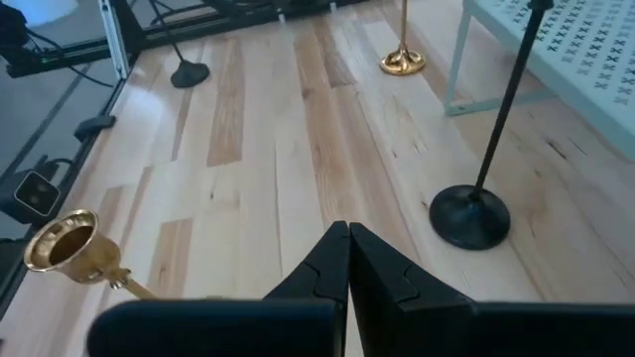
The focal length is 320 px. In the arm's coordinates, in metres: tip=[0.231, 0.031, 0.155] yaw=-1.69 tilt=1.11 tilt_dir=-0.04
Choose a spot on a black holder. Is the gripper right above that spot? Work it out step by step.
Black holder: at (470, 219)
Spot straight below the gripper: below the picture
Error right in the picture ≈ 0.097 m
Error up in the picture ≈ 0.099 m
Picture right, in the arm's axes = (cos(yaw), sin(yaw)) = (cos(-1.69), sin(-1.69)) = (-0.119, -0.993)
Picture up, in the arm's axes = (-sin(yaw), cos(yaw)) = (0.993, -0.119)
Move = error right * picture right + error up * picture up = 0.097 * (-0.119, -0.993) + 0.099 * (0.993, -0.119) = (0.087, -0.108) m
Target = tip + move = (0.231, 0.031) + (0.087, -0.108) = (0.318, -0.077) m
Distance to move = sqrt(0.087^2 + (-0.108)^2) = 0.139 m
Lined up (within 0.02 m)? 0.139 >= 0.02, so no
